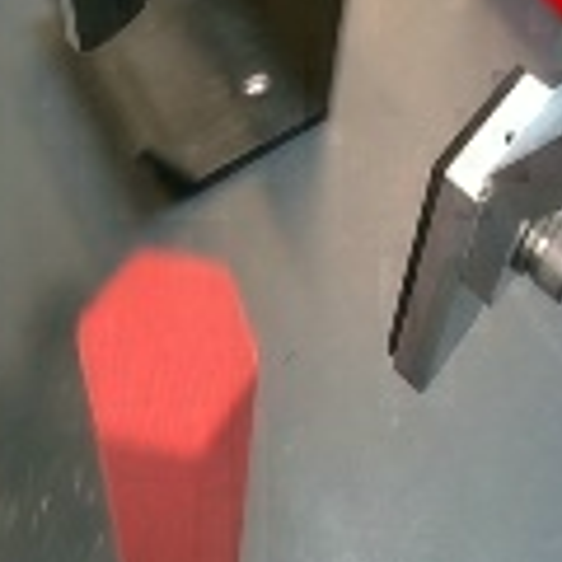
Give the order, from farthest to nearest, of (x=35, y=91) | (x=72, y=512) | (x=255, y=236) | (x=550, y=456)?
(x=35, y=91) → (x=255, y=236) → (x=550, y=456) → (x=72, y=512)

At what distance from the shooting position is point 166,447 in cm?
11.9

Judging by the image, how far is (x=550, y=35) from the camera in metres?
0.411

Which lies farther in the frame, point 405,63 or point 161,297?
point 405,63

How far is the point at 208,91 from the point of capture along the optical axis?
36.1cm

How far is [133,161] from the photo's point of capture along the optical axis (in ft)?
1.135

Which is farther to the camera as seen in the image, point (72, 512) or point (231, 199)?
point (231, 199)

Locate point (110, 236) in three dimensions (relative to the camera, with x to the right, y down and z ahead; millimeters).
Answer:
(-77, -15, 325)

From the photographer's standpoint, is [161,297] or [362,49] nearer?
[161,297]

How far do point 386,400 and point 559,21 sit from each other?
214 millimetres

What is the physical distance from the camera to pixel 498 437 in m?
0.298

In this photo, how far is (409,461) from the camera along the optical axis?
29.0 centimetres

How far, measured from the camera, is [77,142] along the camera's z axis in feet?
1.143

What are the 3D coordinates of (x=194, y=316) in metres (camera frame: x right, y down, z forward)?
(-0.016, 0.005, 0.131)

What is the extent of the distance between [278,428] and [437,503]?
0.210 feet

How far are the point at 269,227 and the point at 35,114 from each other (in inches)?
4.96

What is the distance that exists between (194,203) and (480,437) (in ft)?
0.477

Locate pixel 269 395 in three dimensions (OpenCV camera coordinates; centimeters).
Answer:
(-0.5, 3.5, 29.7)

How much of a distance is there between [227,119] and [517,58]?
161 mm

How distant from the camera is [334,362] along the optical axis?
12.05 inches

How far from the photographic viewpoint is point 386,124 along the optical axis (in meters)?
0.371

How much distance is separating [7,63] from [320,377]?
0.207m

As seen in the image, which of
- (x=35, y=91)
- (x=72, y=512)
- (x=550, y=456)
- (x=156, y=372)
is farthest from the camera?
(x=35, y=91)
